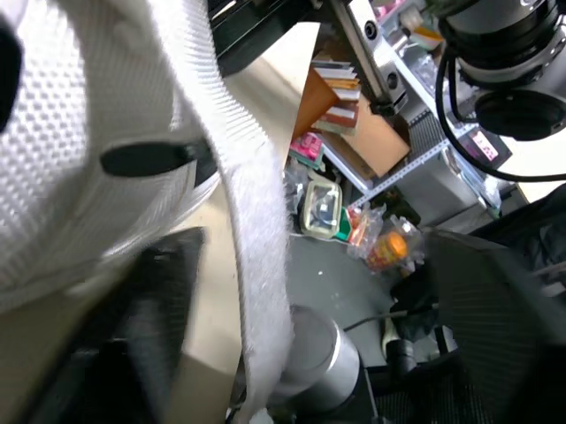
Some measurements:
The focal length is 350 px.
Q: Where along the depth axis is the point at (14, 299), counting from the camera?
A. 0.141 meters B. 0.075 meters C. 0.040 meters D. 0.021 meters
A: B
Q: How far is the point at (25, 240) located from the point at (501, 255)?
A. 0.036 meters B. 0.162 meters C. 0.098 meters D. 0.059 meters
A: C
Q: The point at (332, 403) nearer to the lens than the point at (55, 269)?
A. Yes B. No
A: B
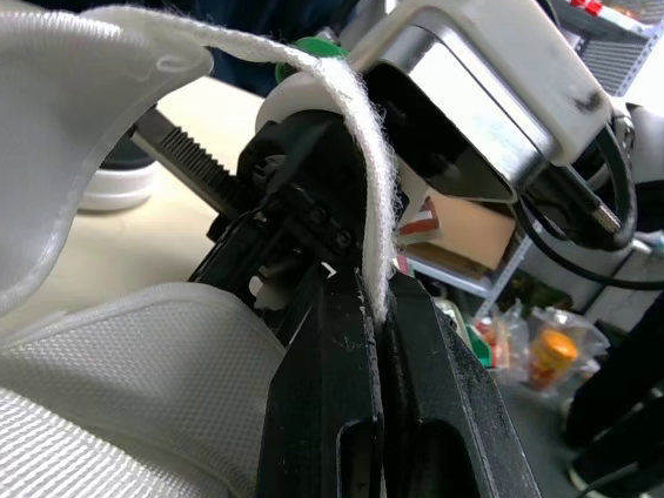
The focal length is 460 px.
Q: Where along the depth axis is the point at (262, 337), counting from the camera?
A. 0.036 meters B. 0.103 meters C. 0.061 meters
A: B
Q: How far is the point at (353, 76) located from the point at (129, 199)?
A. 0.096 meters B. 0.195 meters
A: B
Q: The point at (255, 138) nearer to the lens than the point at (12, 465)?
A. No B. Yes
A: A
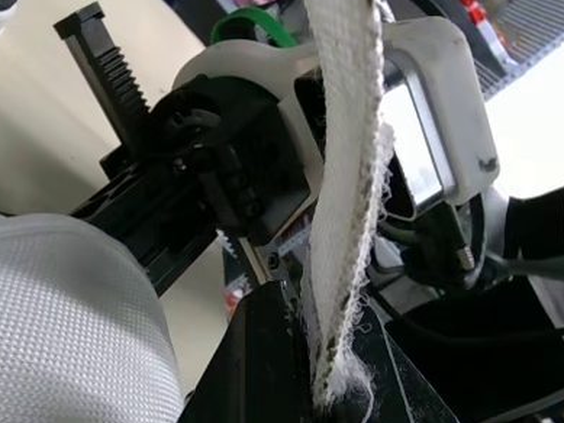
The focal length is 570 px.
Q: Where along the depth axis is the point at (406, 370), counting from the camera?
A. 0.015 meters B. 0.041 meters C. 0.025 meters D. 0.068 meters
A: D
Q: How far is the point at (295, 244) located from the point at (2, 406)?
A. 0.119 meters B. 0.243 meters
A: A
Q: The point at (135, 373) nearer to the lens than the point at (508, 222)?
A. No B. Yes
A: B
